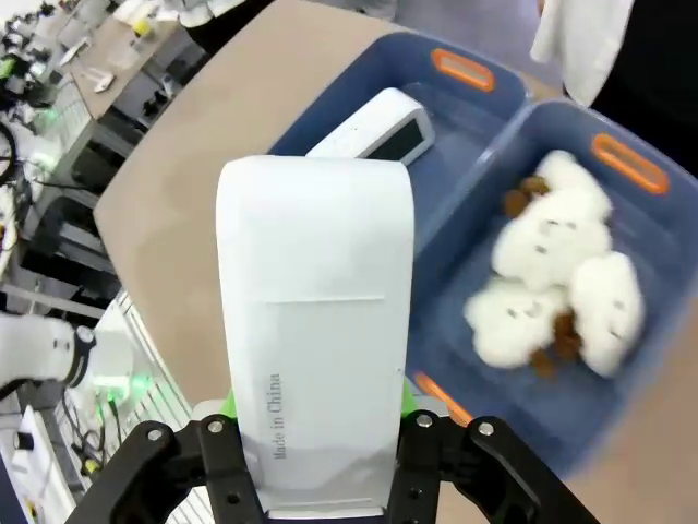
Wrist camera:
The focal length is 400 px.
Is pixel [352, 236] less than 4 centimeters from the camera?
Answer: No.
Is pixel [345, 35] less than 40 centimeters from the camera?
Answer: No.
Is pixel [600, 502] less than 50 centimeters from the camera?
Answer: Yes.
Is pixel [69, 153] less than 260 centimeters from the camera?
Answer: Yes.
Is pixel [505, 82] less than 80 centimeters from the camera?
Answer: Yes.
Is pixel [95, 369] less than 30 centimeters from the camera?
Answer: No.
